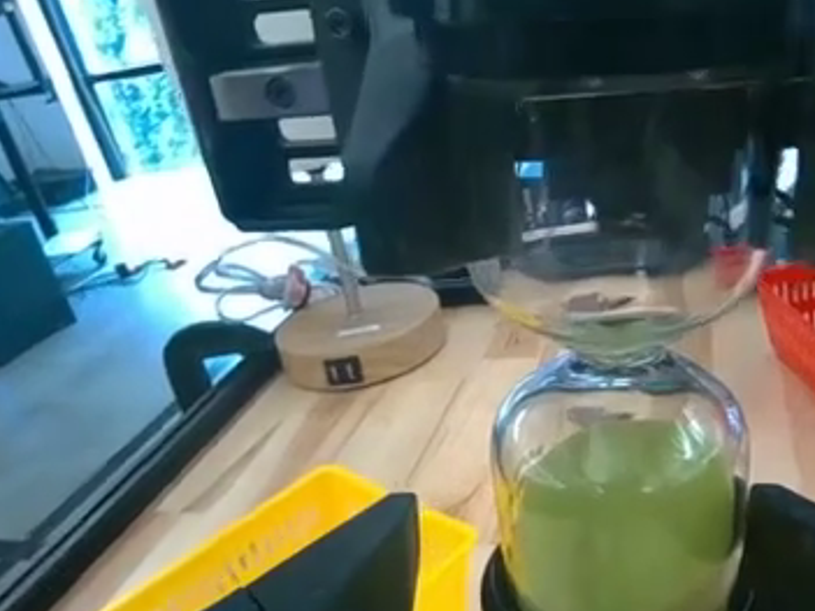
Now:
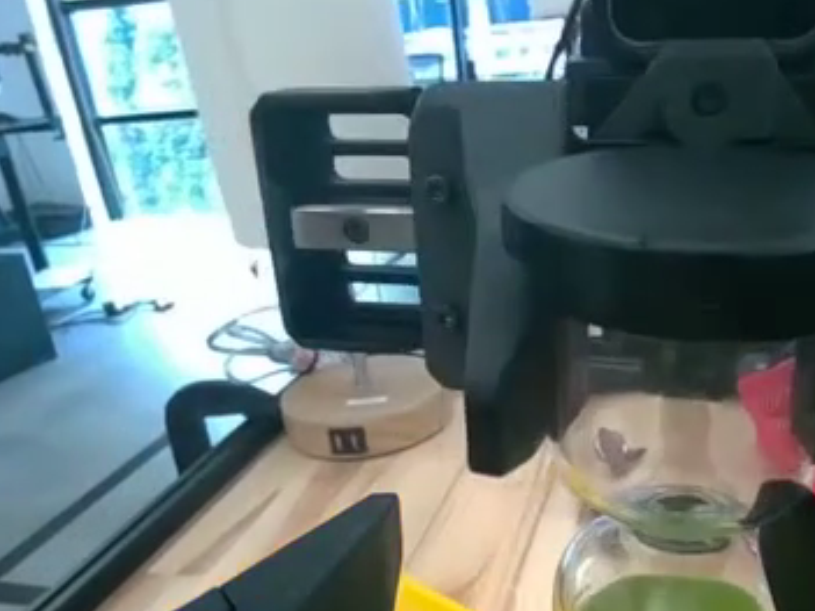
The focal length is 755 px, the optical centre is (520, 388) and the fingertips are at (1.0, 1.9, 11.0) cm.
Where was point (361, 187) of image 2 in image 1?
[283, 49]
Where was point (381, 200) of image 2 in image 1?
[305, 59]
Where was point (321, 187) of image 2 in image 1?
[241, 52]
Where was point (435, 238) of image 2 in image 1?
[342, 75]
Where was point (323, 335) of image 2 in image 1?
[258, 216]
